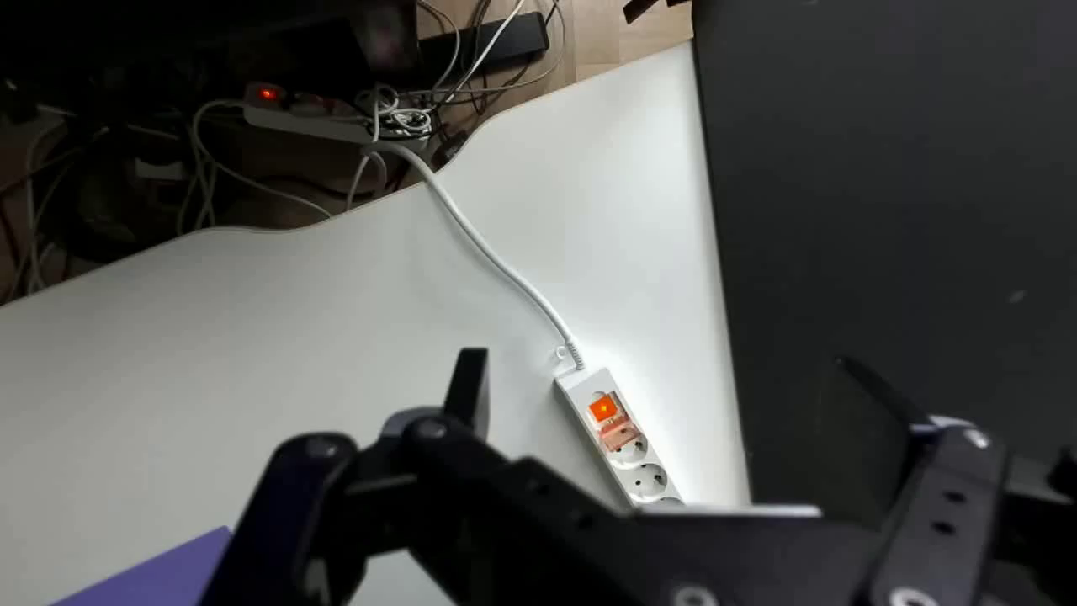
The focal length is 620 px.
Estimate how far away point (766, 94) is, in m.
0.585
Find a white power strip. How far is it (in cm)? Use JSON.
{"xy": [592, 394], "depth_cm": 57.0}
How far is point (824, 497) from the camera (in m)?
0.684
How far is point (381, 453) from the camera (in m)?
0.116
